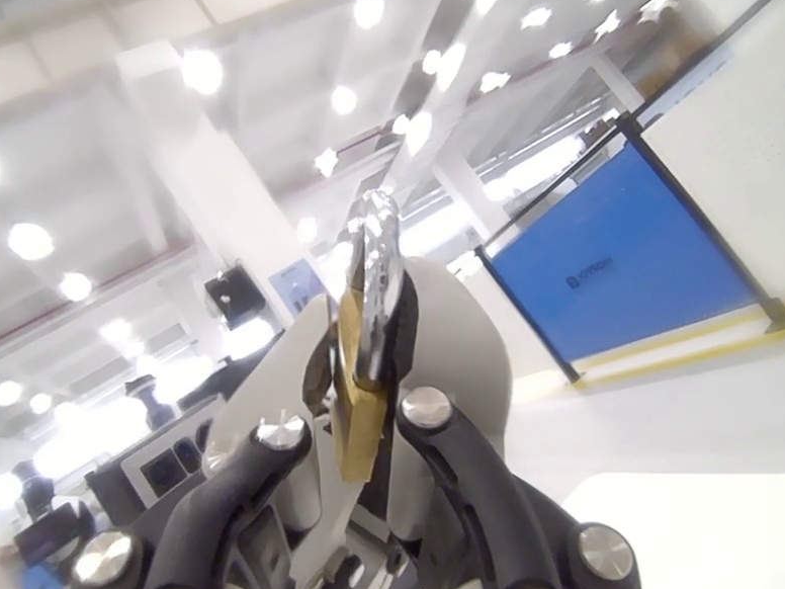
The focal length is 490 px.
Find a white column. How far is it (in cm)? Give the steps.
Pixel: (219, 189)
Opposite edges: (138, 76), (274, 273)
Apparent size = √((274 - 138)² + (273 - 76)²) = 239 px
True size ≈ 153.3 cm
Distance from the camera = focal length · true size / apparent size = 490 · 153.3 / 239 = 314.3 cm
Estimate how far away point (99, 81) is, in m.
3.371
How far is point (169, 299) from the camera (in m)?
6.415
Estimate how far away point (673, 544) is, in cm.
46.1
